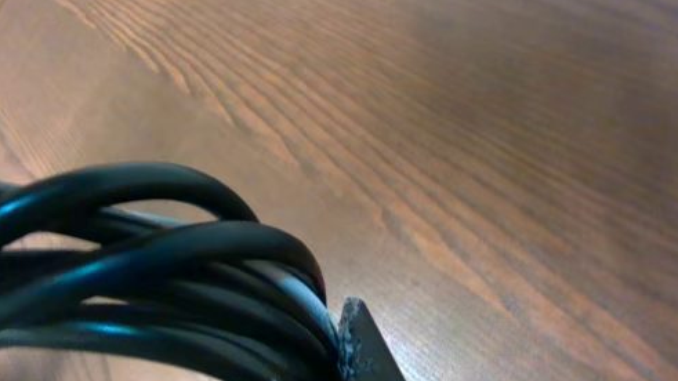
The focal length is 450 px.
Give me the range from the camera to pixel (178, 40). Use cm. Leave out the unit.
46.7
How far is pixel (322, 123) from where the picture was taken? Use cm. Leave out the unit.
36.2
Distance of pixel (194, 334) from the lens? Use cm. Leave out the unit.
6.9
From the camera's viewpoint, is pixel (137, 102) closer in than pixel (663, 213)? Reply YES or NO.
NO
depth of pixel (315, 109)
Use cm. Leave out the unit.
36.8
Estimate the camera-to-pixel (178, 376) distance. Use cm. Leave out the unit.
34.6
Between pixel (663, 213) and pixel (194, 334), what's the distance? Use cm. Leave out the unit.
27.3
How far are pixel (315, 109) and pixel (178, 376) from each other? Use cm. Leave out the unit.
24.1
